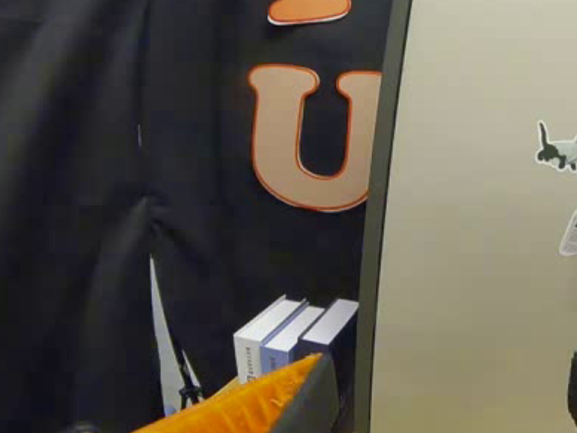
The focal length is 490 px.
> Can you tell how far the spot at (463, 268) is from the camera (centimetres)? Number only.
43.3
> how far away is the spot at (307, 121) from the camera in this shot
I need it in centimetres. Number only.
98.0
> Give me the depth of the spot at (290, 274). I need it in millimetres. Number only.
1092
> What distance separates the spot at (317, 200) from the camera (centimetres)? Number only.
101.2
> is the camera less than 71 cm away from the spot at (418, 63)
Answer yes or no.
Yes
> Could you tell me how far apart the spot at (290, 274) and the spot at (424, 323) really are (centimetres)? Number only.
64.6
